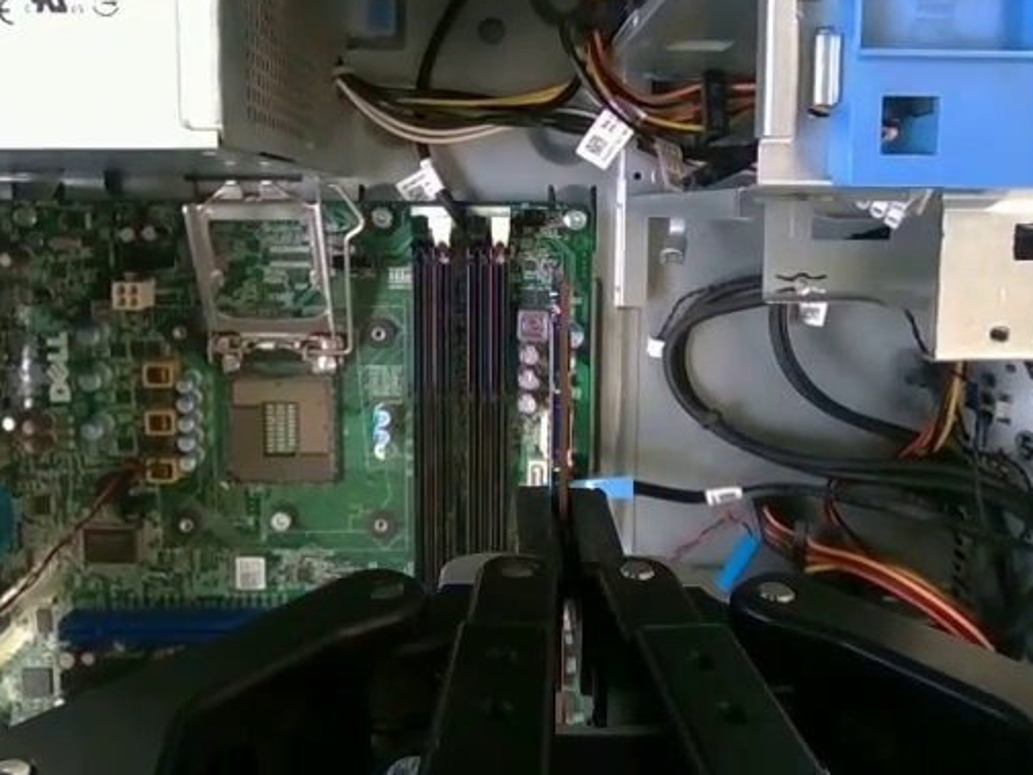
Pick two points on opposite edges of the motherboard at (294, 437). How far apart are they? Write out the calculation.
Physical span ≈ 22.5 cm
Opposite edges: (14, 462), (596, 412)
Span in the image = √((596 − 14)² + (462 − 412)²) = 584 px
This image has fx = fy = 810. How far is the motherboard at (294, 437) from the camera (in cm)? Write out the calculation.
Distance from the camera = focal length × physical span / span in the image = 810 × 22.5 / 584 = 31.2 cm
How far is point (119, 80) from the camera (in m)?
0.156
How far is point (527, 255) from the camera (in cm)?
30.5
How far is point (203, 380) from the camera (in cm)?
30.7
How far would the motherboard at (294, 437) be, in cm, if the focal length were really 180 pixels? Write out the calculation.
Distance from the camera = focal length × physical span / span in the image = 180 × 22.5 / 584 = 6.9 cm
